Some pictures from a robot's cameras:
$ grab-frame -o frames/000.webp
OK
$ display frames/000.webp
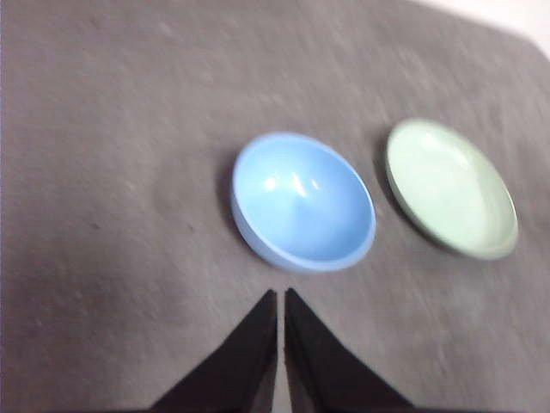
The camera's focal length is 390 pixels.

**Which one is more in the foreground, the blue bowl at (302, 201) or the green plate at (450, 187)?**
Between the blue bowl at (302, 201) and the green plate at (450, 187), the lens is nearest to the blue bowl.

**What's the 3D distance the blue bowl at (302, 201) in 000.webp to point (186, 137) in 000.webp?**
The distance of the blue bowl at (302, 201) in 000.webp from point (186, 137) in 000.webp is about 131 millimeters.

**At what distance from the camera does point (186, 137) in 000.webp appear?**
The camera sees point (186, 137) in 000.webp at a depth of 383 millimeters.

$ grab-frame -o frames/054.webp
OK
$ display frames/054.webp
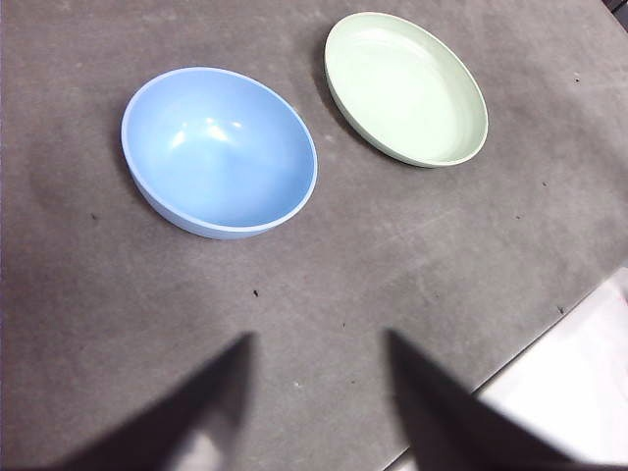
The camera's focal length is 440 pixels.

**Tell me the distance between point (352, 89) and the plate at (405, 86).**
The estimated distance from the plate at (405, 86) to point (352, 89) is 75 millimeters.

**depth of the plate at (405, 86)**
The plate at (405, 86) sits 505 millimeters from the camera.

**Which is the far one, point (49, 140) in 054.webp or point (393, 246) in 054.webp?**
Out of point (49, 140) in 054.webp and point (393, 246) in 054.webp, the one further from the camera is point (393, 246) in 054.webp.

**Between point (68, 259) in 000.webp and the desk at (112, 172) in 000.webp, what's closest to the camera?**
In the comparison between point (68, 259) in 000.webp and the desk at (112, 172) in 000.webp, the closer to the camera is point (68, 259) in 000.webp.

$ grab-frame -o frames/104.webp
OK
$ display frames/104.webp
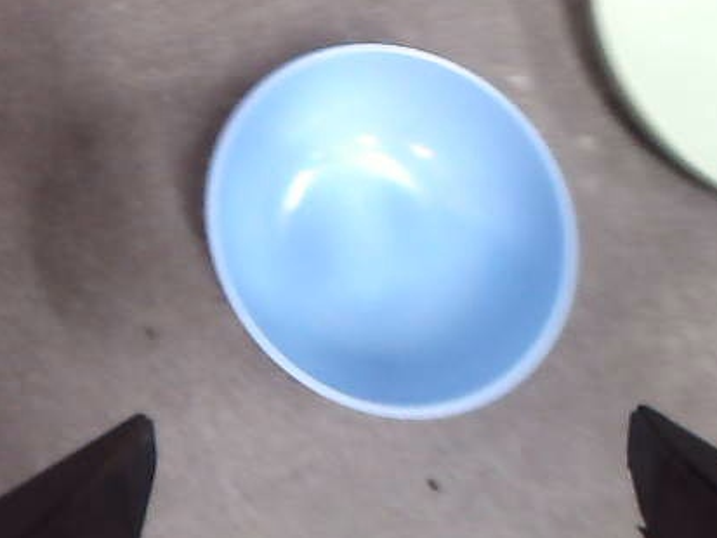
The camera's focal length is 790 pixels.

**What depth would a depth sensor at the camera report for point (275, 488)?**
Point (275, 488) has a depth from the camera of 300 millimeters.

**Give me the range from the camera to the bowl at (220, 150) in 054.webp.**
The bowl at (220, 150) in 054.webp lies at roughly 361 millimeters from the camera.

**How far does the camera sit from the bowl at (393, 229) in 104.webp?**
Seen from the camera, the bowl at (393, 229) in 104.webp lies at a depth of 327 millimeters.

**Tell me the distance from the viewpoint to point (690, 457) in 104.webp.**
The camera depth at point (690, 457) in 104.webp is 101 millimeters.

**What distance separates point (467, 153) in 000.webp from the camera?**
Relative to the camera, point (467, 153) in 000.webp sits at a depth of 555 millimeters.

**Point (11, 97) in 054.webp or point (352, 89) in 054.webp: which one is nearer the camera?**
In the comparison between point (11, 97) in 054.webp and point (352, 89) in 054.webp, the closer to the camera is point (11, 97) in 054.webp.

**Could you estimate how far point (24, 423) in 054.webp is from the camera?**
The distance from the camera to point (24, 423) in 054.webp is 247 millimeters.

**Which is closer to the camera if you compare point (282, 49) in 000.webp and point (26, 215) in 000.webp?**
Checking point (282, 49) in 000.webp against point (26, 215) in 000.webp, the one with less depth is point (26, 215) in 000.webp.

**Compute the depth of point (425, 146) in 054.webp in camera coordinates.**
The camera depth at point (425, 146) in 054.webp is 474 millimeters.

